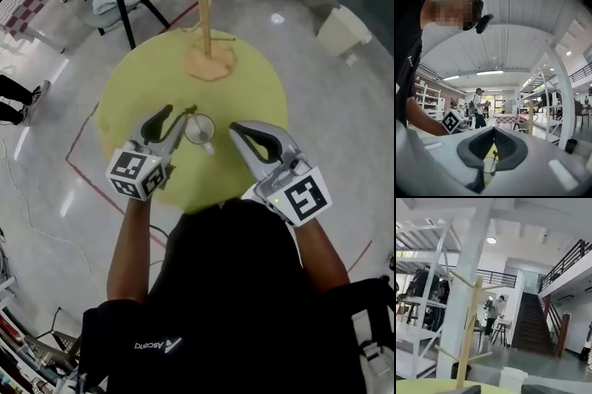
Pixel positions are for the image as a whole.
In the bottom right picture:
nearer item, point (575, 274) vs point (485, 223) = point (485, 223)
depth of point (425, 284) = 1.27m
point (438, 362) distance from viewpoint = 1.44m
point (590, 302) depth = 4.25m
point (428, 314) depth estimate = 3.68m
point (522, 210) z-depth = 2.02m
